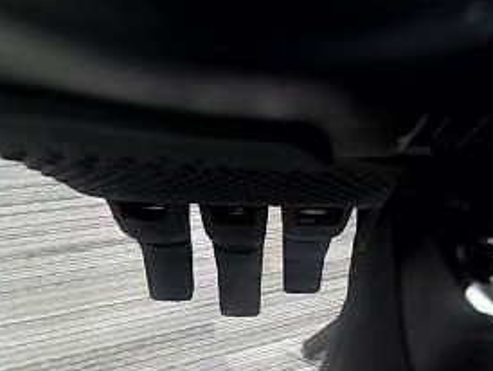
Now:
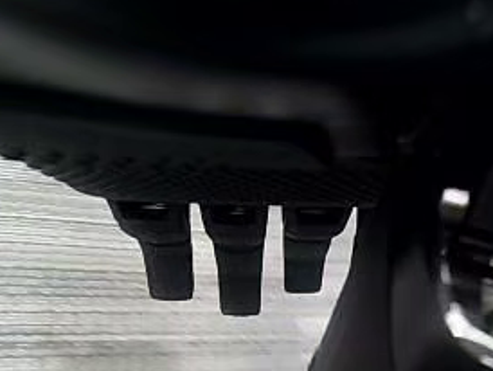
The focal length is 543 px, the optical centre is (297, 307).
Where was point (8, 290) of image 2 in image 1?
out of view
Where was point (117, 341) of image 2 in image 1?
out of view
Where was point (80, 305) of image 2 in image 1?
out of view
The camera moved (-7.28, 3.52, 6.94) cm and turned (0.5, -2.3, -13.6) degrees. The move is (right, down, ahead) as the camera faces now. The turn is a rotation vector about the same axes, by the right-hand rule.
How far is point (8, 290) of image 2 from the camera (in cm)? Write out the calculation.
Same point in image 1: out of view, so can't triangulate
Depth ≈ 45.2 cm
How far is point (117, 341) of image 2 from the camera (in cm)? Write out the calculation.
Same point in image 1: out of view, so can't triangulate
Depth ≈ 47.1 cm
